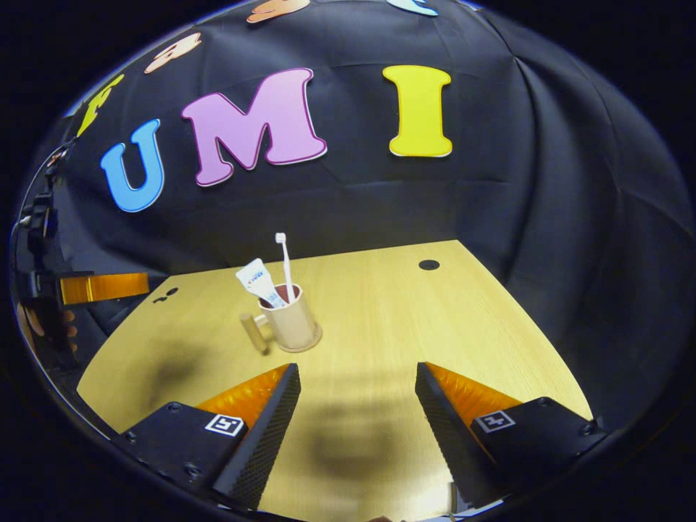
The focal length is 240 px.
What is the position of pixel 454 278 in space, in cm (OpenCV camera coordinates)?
(24.2, 4.4, 48.8)

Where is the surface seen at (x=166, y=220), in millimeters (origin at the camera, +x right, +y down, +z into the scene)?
(-596, -156, 585)

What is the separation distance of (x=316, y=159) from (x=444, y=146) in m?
0.33

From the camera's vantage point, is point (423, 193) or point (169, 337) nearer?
point (169, 337)

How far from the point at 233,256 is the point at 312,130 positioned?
49.5 centimetres

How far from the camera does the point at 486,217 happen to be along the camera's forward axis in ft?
1.97

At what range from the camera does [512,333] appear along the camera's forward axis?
30.3 cm

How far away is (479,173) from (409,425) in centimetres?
66.2

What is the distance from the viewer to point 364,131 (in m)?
0.48

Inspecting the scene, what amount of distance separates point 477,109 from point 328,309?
0.69 metres

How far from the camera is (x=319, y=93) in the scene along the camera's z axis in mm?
415

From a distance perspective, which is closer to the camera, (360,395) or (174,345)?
(360,395)

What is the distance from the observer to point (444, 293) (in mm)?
446

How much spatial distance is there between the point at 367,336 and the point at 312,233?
1.284ft

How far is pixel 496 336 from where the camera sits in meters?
0.31

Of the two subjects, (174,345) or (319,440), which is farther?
(174,345)

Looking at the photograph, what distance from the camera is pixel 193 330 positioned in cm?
41.7

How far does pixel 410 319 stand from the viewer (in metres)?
0.40

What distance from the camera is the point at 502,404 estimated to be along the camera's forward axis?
0.07 meters

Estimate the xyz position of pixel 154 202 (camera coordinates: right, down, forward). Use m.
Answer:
(-0.622, -0.220, 0.531)

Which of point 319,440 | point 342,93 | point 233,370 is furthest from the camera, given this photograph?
point 342,93

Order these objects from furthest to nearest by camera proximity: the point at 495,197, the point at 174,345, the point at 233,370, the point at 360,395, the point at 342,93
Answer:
the point at 495,197 → the point at 342,93 → the point at 174,345 → the point at 233,370 → the point at 360,395

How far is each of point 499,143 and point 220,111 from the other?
2.449 feet
